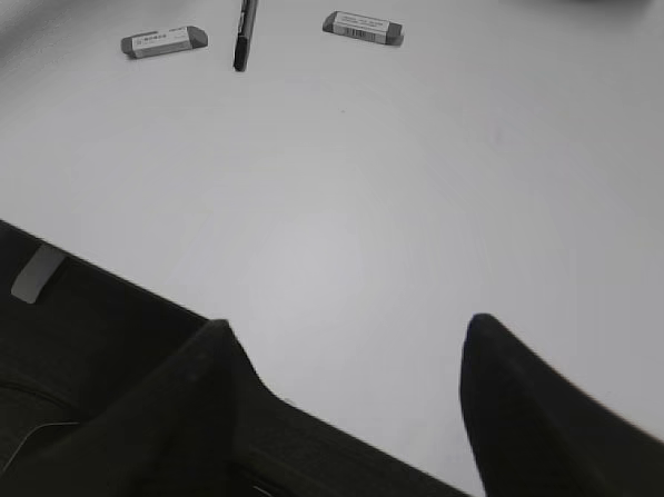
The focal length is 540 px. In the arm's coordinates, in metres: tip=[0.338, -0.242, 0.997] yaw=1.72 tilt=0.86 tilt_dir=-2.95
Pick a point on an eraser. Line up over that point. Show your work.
Eraser: pixel (186, 38)
Going straight down, the gripper lands at: (364, 448)
Error right in the image ≈ -0.134 m
Error up in the image ≈ 0.304 m
Image right, in the arm's axes = (cos(yaw), sin(yaw)) = (cos(1.72), sin(1.72)) = (-0.149, 0.989)
Image up, in the arm's axes = (-sin(yaw), cos(yaw)) = (-0.989, -0.149)
Move = error right × image right + error up × image up = -0.134 × (-0.149, 0.989) + 0.304 × (-0.989, -0.149) = (-0.281, -0.178) m
Goal = tip + move = (0.338, -0.242) + (-0.281, -0.178) = (0.057, -0.420) m
Distance to move = √((-0.281)² + (-0.178)²) = 0.333 m
Lined up before moving (within 0.02 m)? 0.333 ≥ 0.02, so no
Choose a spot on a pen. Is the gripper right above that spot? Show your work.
Pen: pixel (248, 27)
Going straight down, the gripper lands at: (364, 448)
Error right in the image ≈ -0.087 m
Error up in the image ≈ 0.320 m
Image right, in the arm's axes = (cos(yaw), sin(yaw)) = (cos(1.72), sin(1.72)) = (-0.149, 0.989)
Image up, in the arm's axes = (-sin(yaw), cos(yaw)) = (-0.989, -0.149)
Move = error right × image right + error up × image up = -0.087 × (-0.149, 0.989) + 0.320 × (-0.989, -0.149) = (-0.304, -0.134) m
Goal = tip + move = (0.338, -0.242) + (-0.304, -0.134) = (0.034, -0.376) m
Distance to move = √((-0.304)² + (-0.134)²) = 0.332 m
Lined up (within 0.02 m)? 0.332 ≥ 0.02, so no
